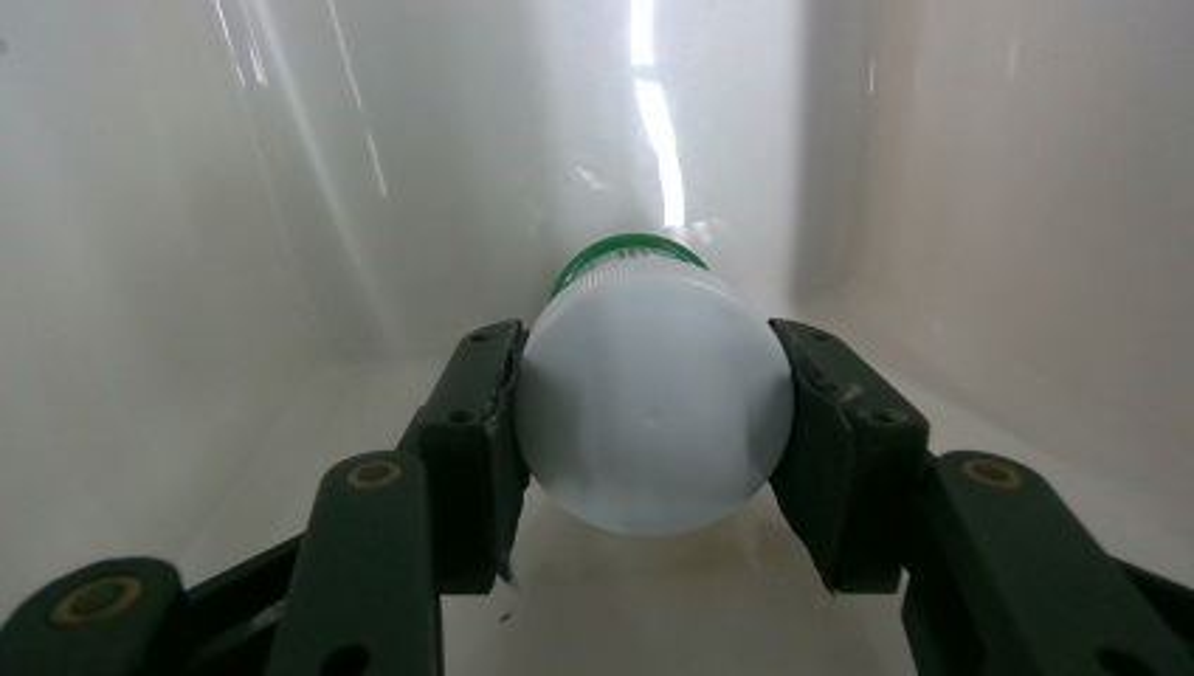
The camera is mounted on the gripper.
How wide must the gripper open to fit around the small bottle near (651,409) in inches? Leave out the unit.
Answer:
1.6
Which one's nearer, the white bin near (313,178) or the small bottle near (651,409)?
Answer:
small bottle
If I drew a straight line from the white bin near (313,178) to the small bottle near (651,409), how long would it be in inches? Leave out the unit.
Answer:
4.2
